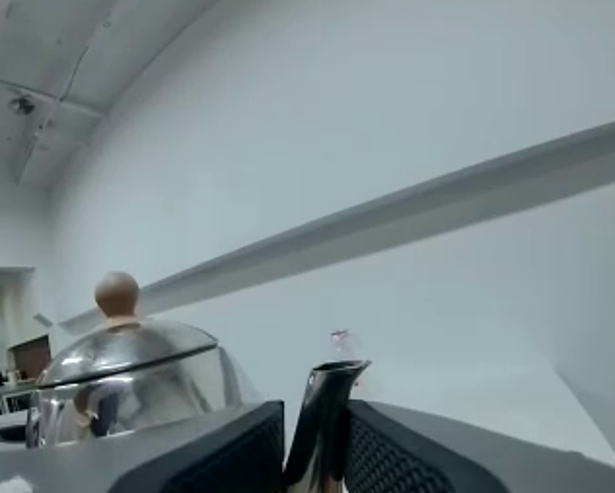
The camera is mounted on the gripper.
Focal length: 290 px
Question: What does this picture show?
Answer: A robot gripper's dark jaws are around a shiny metal spout, with a domed metal lid with a wooden knob to the left and a pale wall behind.

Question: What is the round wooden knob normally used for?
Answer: Lifting the lid

Question: What is the distance between the camera and the steel spout at pixel <310, 478>? Round it. Answer in a sentence.
Answer: From the viewpoint of this photo, the steel spout at pixel <310, 478> is 9 centimeters away.

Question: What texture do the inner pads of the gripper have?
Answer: A fine bumpy grid

Question: Figure out whether point <228, 338> or point <316, 65> is nearer the camera. Answer in a sentence.
Answer: Measured from the camera, the closer of point <316, 65> and point <228, 338> is point <316, 65>.

Question: What's the camera depth reading for point <341, 41>? Round it. Answer in a sentence.
Answer: Measured from the camera, point <341, 41> is 106 centimeters away.

